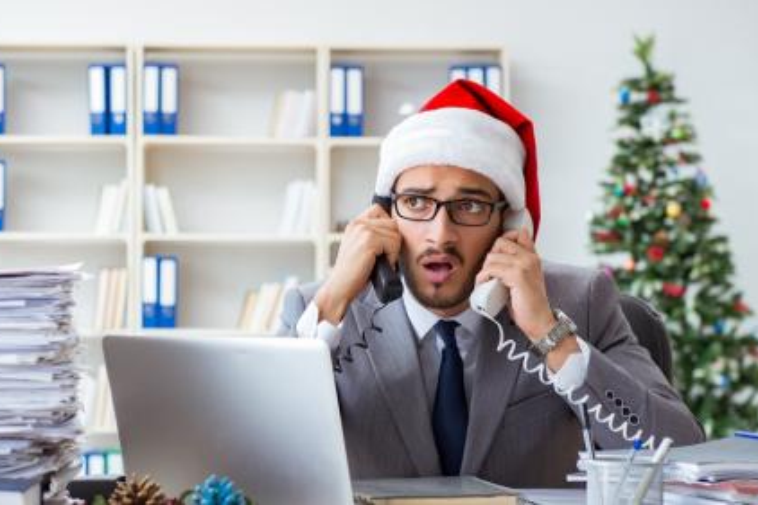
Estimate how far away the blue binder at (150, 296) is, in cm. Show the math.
Opposite edges: (149, 255), (149, 327)
Actual size: about 28.3 cm
Size in pixels = 327 - 255 = 72 px
Focal length: about 1340 px
Depth = focal length * actual size / size in pixels = 1340 * 28.3 / 72 = 526.7 cm
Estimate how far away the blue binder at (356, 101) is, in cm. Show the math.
Opposite edges: (355, 66), (354, 136)
Actual size: about 27.8 cm
Size in pixels = sqrt((355 - 354)^2 + (136 - 66)^2) = 70 px
Depth = focal length * actual size / size in pixels = 1340 * 27.8 / 70 = 532.2 cm
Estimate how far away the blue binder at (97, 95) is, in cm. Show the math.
Opposite edges: (97, 65), (97, 135)
Actual size: about 27.8 cm
Size in pixels = 135 - 65 = 70 px
Depth = focal length * actual size / size in pixels = 1340 * 27.8 / 70 = 532.2 cm
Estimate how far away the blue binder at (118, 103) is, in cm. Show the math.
Opposite edges: (118, 65), (118, 134)
Actual size: about 27.5 cm
Size in pixels = 134 - 65 = 69 px
Depth = focal length * actual size / size in pixels = 1340 * 27.5 / 69 = 534.1 cm
